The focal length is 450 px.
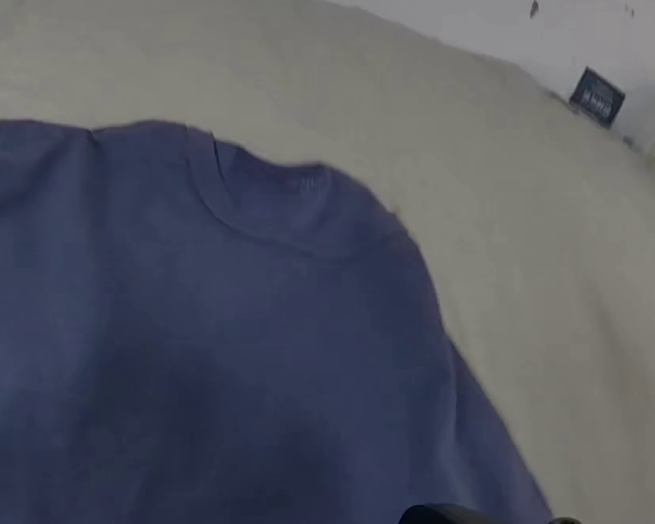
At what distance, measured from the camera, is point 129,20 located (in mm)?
455

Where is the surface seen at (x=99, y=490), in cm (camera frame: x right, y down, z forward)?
(-7.8, 8.4, 13.3)

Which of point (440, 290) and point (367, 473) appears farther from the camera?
point (440, 290)

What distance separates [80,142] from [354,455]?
0.253 metres

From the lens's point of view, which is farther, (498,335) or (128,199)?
(498,335)

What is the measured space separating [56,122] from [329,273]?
22.6cm

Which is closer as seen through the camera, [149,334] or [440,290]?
[149,334]

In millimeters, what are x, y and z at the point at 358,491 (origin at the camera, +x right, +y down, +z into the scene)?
(19, 100, 187)

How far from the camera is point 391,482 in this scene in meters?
0.196

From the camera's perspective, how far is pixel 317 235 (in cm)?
28.6

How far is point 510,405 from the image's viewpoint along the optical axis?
27.0 cm

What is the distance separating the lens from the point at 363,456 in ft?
0.657

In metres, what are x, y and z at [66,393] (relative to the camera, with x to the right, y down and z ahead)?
(-0.104, 0.055, 0.155)

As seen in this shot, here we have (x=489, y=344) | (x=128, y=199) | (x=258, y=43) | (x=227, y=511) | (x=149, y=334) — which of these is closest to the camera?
(x=227, y=511)

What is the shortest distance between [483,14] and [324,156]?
92.1cm

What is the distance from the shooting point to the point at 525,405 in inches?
10.87

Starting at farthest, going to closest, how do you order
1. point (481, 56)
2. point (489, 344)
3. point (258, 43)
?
point (481, 56), point (258, 43), point (489, 344)

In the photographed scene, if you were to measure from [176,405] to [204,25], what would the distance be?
1.624ft

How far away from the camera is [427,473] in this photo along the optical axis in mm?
206

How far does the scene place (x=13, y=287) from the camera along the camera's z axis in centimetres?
18.1

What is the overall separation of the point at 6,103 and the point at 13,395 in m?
0.257

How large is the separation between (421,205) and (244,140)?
5.98 inches

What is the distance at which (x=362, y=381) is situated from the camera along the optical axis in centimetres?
22.7
